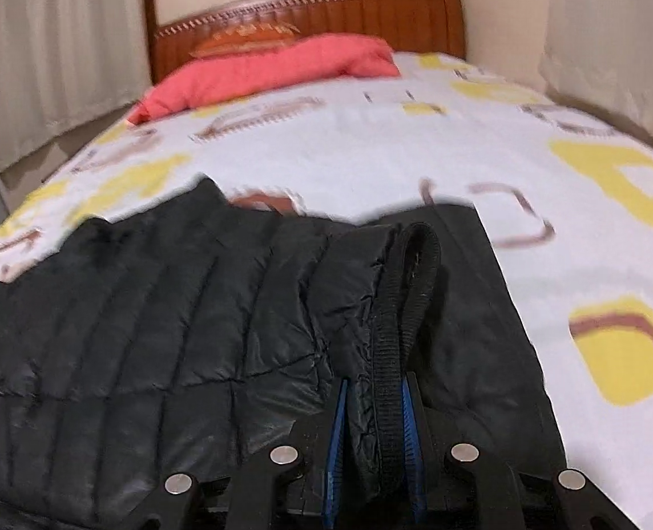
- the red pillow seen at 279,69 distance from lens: 934 mm.
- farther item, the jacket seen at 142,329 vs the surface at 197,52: The surface at 197,52.
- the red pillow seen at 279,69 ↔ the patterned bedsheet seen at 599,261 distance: 991 mm.
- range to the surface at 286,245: 240 mm.
